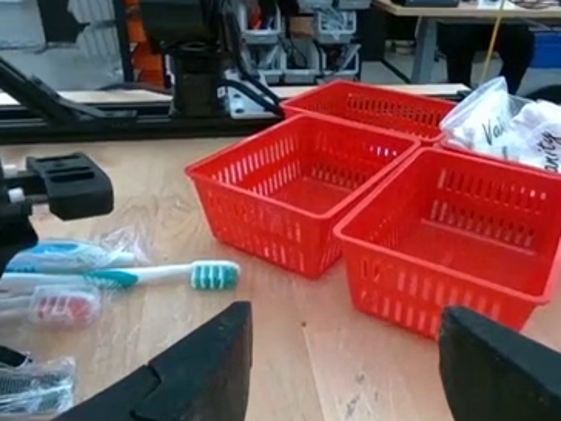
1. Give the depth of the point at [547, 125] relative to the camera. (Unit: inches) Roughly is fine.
About 14 in
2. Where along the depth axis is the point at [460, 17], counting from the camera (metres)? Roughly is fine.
About 2.01 m
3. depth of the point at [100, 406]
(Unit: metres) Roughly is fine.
About 0.06 m
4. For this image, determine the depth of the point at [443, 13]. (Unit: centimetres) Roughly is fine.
About 195 cm
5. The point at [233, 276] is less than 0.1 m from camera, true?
No
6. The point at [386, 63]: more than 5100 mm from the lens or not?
No
